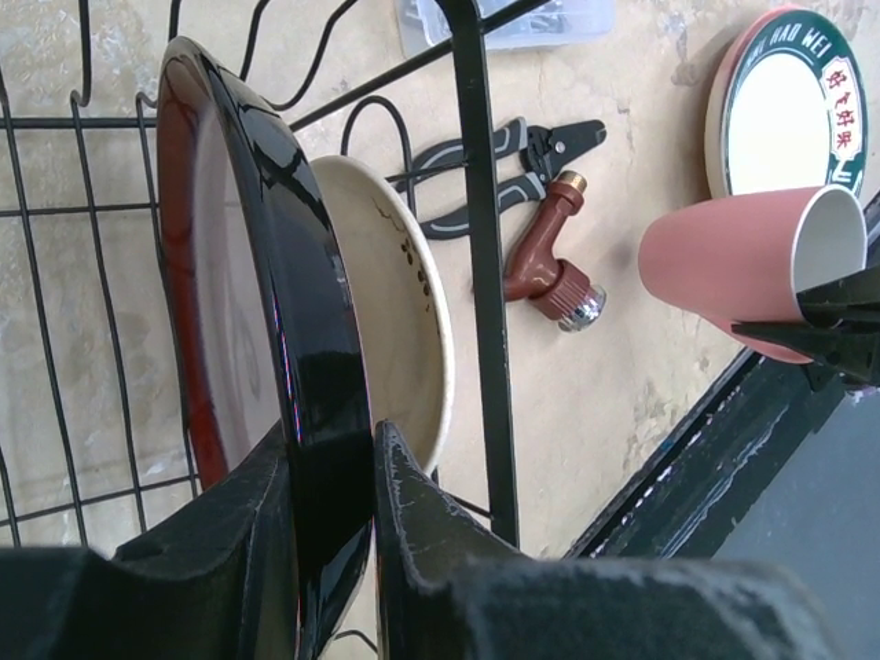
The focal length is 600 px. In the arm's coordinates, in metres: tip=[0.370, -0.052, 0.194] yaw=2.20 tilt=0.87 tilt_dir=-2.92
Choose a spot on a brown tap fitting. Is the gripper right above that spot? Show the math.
Brown tap fitting: pixel (543, 281)
Where the gripper would land: (208, 360)
Error right in the image ~ 0.211 m
Error up in the image ~ 0.045 m
Image right, in the arm's axes = (cos(yaw), sin(yaw)) = (cos(2.20), sin(2.20)) = (-0.589, 0.808)
Image up, in the arm's axes = (-sin(yaw), cos(yaw)) = (-0.808, -0.589)
Move = error right * image right + error up * image up = 0.211 * (-0.589, 0.808) + 0.045 * (-0.808, -0.589) = (-0.161, 0.144) m
Goal = tip + move = (0.370, -0.052) + (-0.161, 0.144) = (0.209, 0.092) m
Distance to move = sqrt((-0.161)**2 + 0.144**2) = 0.216 m
Lined up (within 0.02 m)? 0.216 >= 0.02, so no
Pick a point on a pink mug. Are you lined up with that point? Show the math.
Pink mug: pixel (745, 248)
Where the gripper would land: (208, 360)
Error right in the image ~ 0.277 m
Error up in the image ~ 0.063 m
Image right, in the arm's axes = (cos(yaw), sin(yaw)) = (cos(2.20), sin(2.20)) = (-0.589, 0.808)
Image up, in the arm's axes = (-sin(yaw), cos(yaw)) = (-0.808, -0.589)
Move = error right * image right + error up * image up = 0.277 * (-0.589, 0.808) + 0.063 * (-0.808, -0.589) = (-0.214, 0.187) m
Goal = tip + move = (0.370, -0.052) + (-0.214, 0.187) = (0.156, 0.135) m
Distance to move = sqrt((-0.214)**2 + 0.187**2) = 0.284 m
Lined up (within 0.02 m)? 0.284 >= 0.02, so no
